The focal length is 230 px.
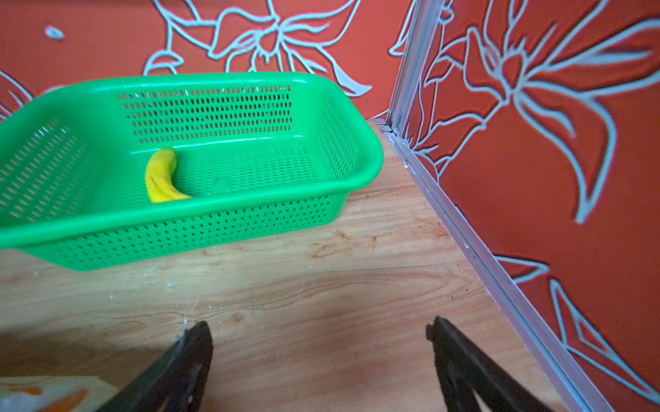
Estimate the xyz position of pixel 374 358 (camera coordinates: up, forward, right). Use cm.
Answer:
(-13.1, 20.3, 4.5)

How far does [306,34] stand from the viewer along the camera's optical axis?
0.403 m

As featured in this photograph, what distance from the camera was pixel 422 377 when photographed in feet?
0.642

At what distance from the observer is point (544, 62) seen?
256 mm

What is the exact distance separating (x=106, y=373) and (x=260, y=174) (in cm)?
24.5

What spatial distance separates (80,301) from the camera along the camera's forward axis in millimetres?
218

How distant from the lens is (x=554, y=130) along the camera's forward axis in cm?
25.5

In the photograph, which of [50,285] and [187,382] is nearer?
[187,382]

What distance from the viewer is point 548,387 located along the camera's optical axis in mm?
195

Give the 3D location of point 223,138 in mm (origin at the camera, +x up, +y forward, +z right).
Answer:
(96, 390, -167)

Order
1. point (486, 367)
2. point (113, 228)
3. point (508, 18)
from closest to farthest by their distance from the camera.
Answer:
point (486, 367) → point (113, 228) → point (508, 18)

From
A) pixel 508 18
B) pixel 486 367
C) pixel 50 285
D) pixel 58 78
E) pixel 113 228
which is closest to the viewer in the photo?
pixel 486 367

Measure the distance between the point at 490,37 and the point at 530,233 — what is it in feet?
0.815

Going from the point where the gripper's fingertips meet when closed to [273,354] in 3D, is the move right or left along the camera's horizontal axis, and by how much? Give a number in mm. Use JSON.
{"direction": "left", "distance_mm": 41}

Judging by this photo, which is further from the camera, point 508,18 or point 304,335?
point 508,18

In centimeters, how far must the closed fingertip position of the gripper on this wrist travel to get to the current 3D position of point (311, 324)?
13.8

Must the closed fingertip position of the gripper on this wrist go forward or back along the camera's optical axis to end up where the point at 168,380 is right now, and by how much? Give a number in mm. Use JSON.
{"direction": "back", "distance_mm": 26}

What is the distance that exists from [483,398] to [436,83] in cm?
46.2

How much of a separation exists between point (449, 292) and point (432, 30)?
0.414 m

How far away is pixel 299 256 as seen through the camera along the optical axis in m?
0.265

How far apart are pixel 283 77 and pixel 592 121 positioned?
1.219 ft

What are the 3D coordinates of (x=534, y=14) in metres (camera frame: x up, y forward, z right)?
(0.196, 0.261, 0.239)

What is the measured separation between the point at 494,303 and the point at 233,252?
0.939ft

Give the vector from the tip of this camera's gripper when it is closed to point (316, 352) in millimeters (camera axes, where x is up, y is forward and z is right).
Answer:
(-75, 109, -5)

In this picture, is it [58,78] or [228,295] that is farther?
[58,78]

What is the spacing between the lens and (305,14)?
1.261 ft

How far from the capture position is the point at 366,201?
330 millimetres
